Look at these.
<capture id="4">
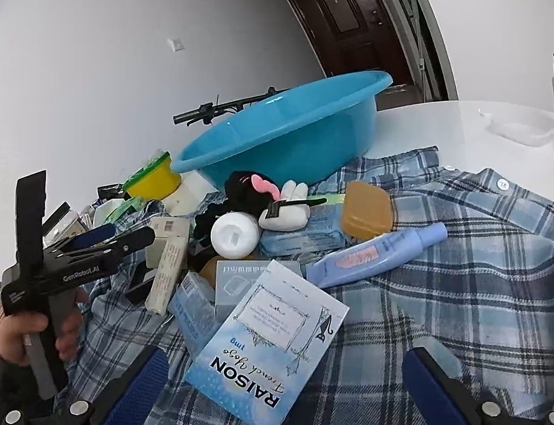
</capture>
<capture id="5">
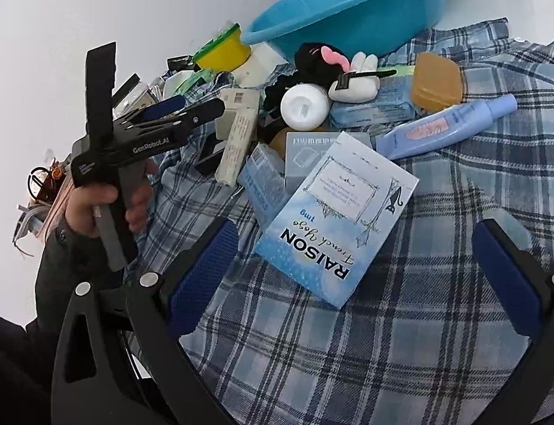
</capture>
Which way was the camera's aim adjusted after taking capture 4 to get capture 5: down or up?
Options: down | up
down
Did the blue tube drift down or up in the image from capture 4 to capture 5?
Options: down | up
up
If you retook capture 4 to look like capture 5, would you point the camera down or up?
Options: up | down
down
